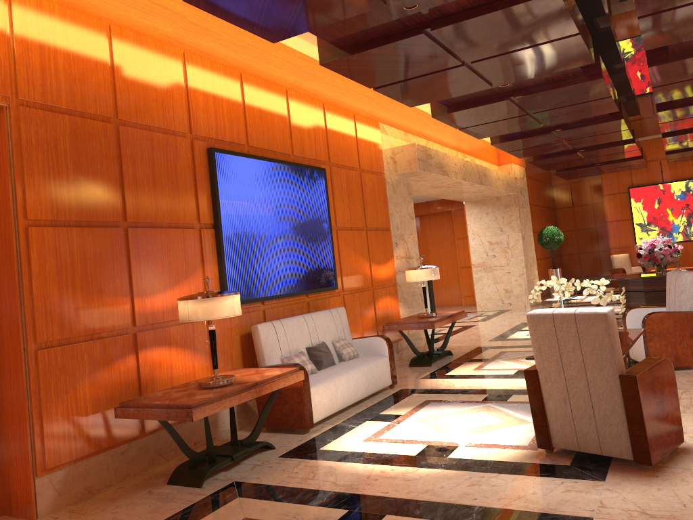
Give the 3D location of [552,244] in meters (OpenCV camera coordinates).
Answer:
(5.54, 0.24, 16.12)

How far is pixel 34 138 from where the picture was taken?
157 inches

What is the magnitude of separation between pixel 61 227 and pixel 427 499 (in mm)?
2942

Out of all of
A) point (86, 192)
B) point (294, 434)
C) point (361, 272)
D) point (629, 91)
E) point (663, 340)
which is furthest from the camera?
point (629, 91)

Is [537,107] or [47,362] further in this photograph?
[537,107]

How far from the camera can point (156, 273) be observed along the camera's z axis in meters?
4.78

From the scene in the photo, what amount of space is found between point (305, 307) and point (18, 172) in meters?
3.37

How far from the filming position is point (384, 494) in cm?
356

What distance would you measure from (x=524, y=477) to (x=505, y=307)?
11.4 m

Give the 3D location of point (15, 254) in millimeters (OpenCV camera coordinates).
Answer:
(-2117, 117, 3841)

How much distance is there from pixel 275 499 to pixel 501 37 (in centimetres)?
424

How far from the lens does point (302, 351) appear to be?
5797mm

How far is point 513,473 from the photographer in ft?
12.1

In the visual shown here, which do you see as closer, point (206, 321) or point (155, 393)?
point (155, 393)

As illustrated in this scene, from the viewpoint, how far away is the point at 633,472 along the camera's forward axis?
3.50m

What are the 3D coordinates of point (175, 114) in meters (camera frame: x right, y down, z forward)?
(-1.47, -1.05, 5.17)

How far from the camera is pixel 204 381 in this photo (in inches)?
170

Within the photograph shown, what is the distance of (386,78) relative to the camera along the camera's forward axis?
6253 millimetres

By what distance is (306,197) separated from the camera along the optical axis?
674 centimetres

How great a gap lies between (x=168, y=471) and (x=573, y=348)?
9.89 ft

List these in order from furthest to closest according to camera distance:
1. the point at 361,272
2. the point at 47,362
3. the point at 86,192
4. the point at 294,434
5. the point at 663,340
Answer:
the point at 361,272 → the point at 663,340 → the point at 294,434 → the point at 86,192 → the point at 47,362

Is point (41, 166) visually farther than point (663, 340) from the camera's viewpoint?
No

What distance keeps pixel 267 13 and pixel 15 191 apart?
213 centimetres
